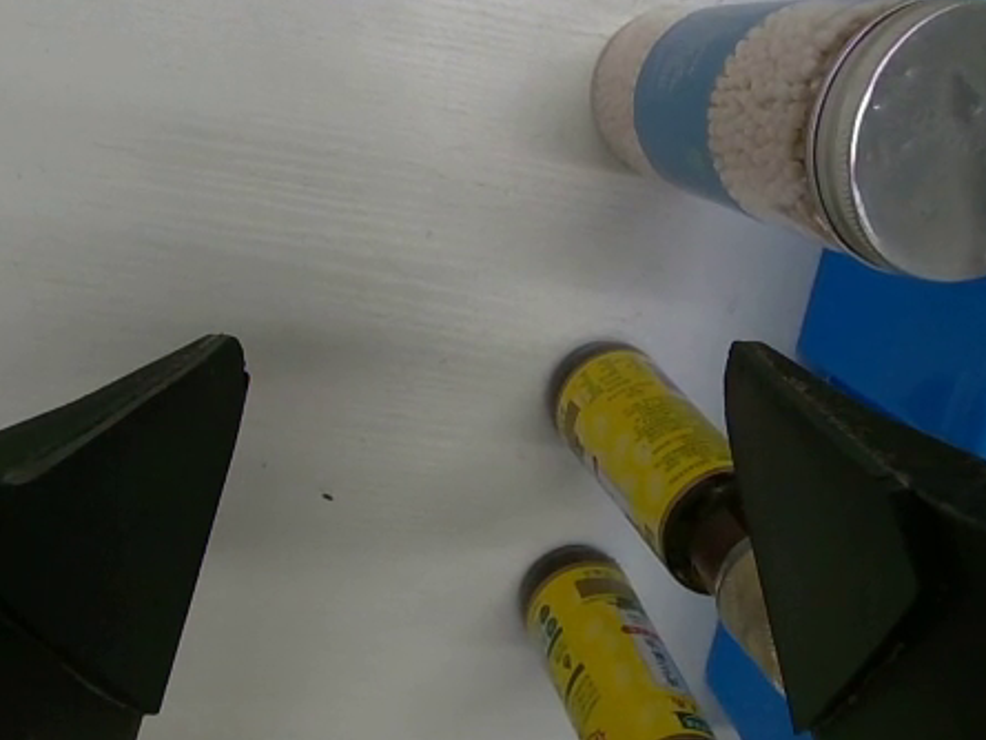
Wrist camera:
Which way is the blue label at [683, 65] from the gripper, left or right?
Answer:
right
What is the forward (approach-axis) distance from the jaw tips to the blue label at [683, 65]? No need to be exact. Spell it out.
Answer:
eleven centimetres
